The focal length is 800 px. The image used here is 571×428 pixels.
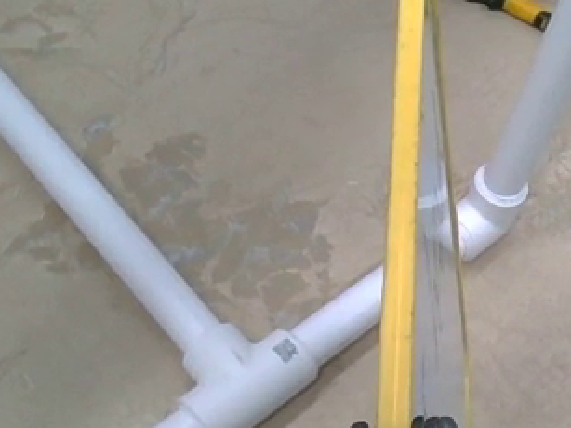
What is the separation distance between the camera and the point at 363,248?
0.492 meters

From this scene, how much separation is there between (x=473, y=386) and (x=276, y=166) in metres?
0.186

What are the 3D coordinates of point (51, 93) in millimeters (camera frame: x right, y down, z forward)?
(-139, -72, 539)

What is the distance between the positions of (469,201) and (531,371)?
0.109 meters

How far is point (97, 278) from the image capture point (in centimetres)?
46.6

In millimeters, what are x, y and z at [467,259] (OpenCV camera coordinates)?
(112, 27, 483)

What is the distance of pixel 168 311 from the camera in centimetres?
43.1

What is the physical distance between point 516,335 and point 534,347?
0.013 meters

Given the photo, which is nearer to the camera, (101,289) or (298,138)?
(101,289)

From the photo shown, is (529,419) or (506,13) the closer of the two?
(529,419)

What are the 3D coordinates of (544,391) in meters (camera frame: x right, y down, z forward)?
(0.150, 0.103, 0.444)

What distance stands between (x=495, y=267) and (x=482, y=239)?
0.028 m

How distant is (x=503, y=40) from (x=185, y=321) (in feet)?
1.126

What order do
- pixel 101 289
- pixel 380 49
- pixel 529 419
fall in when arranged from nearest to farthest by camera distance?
pixel 529 419, pixel 101 289, pixel 380 49

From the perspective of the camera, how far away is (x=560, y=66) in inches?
14.93

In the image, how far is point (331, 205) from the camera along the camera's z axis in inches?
19.99

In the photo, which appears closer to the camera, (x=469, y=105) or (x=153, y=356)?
(x=153, y=356)

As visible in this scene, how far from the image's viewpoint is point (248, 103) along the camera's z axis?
55.0cm

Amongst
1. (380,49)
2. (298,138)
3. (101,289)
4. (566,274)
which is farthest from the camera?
(380,49)

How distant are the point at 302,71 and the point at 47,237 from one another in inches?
7.99

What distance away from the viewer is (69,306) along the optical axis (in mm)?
455

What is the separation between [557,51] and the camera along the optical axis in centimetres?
37.5

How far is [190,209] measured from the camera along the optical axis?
0.497 metres
